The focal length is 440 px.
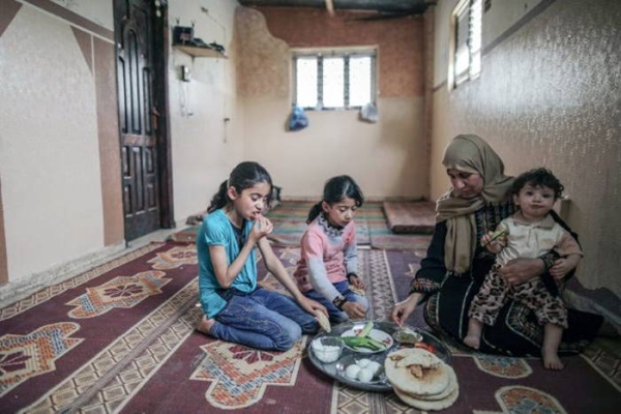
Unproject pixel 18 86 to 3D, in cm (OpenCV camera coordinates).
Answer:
(-173, -71, 260)

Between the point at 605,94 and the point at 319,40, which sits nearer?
the point at 605,94

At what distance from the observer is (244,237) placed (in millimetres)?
2004

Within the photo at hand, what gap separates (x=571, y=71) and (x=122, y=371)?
2550 millimetres

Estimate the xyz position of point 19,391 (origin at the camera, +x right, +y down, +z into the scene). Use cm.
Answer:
(-98, 62, 148)

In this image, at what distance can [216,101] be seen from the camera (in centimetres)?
611

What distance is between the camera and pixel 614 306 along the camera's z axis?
1979 millimetres

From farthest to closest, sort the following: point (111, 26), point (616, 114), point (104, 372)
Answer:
1. point (111, 26)
2. point (616, 114)
3. point (104, 372)

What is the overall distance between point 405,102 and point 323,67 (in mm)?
1451

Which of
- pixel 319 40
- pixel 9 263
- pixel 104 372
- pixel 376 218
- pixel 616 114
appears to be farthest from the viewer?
pixel 319 40

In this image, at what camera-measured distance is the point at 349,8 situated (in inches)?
269

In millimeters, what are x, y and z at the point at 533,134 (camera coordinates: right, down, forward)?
(1419, -464, 2795)

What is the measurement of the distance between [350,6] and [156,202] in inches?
170

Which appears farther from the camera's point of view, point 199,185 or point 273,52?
point 273,52

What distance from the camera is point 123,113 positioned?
383cm

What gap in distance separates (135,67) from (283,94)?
3.46 metres

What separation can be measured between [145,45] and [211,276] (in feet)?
10.4

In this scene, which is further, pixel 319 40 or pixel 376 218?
pixel 319 40

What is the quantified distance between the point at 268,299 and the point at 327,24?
596 centimetres

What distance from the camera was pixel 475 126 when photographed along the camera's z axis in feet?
13.7

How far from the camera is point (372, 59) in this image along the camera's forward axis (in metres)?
7.07

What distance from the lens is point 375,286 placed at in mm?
2740

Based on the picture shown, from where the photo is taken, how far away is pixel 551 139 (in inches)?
101
